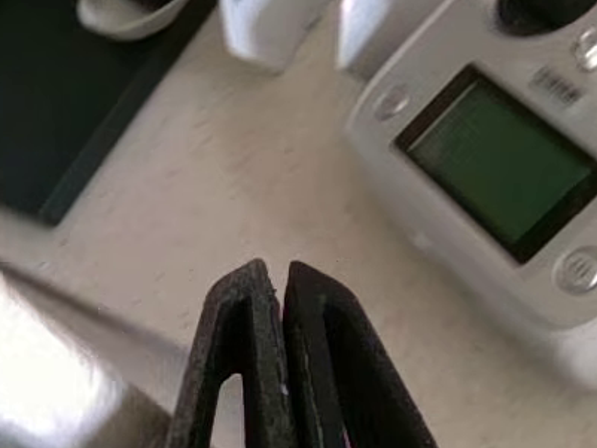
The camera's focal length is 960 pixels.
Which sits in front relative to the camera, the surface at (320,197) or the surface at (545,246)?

surface at (545,246)

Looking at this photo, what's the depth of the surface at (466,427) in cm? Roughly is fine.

39

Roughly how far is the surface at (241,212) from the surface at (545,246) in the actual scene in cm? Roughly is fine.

19

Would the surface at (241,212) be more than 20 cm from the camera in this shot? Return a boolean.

true

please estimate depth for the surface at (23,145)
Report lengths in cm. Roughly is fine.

64

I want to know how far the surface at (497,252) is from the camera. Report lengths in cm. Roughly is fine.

38

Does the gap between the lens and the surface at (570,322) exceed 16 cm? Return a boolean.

true

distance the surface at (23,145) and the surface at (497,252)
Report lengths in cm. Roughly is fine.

37

